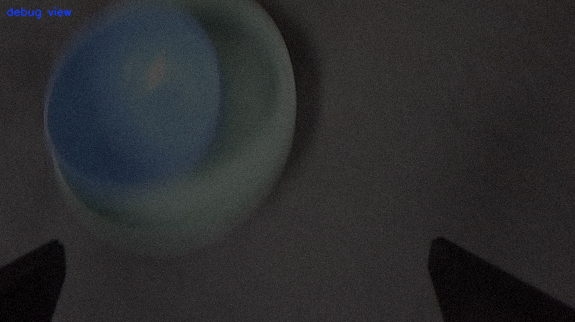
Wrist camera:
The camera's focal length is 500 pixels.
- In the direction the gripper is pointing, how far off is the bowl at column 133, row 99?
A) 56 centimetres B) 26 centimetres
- B
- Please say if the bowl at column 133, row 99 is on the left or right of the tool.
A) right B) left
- B
